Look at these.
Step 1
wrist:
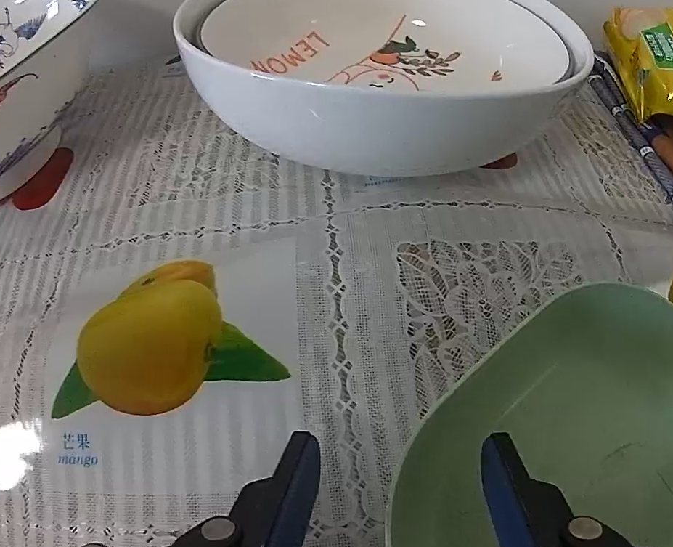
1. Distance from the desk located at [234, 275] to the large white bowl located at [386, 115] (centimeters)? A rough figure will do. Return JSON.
{"answer_cm": 8}
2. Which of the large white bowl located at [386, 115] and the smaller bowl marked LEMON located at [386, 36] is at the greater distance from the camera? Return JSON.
{"answer": "smaller bowl marked LEMON"}
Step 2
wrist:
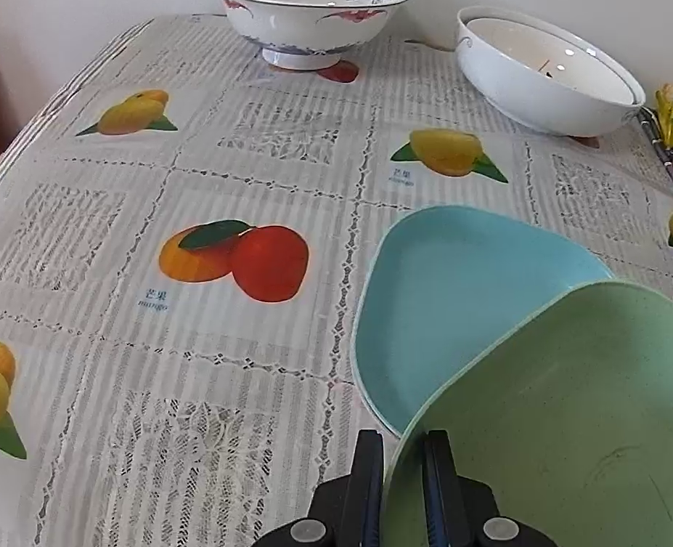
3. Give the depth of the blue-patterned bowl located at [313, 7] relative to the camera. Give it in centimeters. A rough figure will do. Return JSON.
{"answer_cm": 29}
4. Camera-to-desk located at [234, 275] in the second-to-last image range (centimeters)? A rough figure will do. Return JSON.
{"answer_cm": 16}
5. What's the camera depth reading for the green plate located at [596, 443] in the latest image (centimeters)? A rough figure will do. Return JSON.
{"answer_cm": 13}
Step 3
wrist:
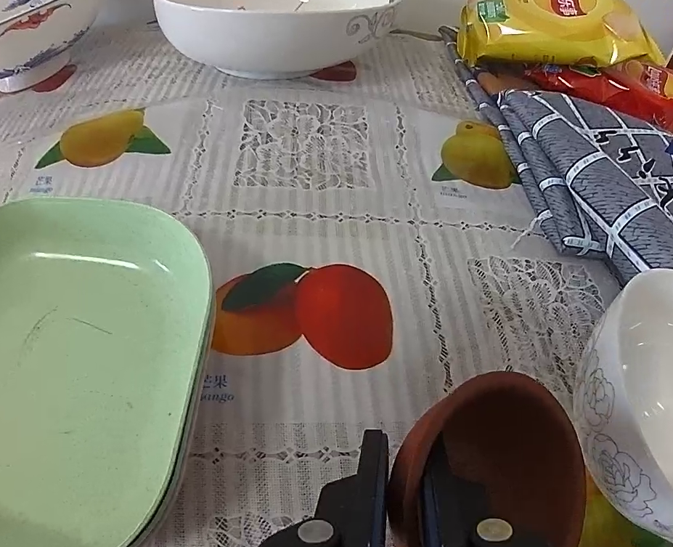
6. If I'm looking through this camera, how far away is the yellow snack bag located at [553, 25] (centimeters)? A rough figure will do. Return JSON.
{"answer_cm": 31}
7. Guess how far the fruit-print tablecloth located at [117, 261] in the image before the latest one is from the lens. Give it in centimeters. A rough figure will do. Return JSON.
{"answer_cm": 23}
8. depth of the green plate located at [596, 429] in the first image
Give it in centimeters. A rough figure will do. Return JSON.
{"answer_cm": 13}
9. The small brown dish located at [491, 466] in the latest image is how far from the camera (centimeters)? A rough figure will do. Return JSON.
{"answer_cm": 12}
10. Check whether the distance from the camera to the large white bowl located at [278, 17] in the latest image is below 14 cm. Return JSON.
{"answer": false}
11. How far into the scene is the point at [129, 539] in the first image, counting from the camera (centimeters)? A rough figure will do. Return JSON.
{"answer_cm": 11}
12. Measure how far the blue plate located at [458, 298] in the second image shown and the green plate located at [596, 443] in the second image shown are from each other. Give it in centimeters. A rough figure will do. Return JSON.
{"answer_cm": 11}
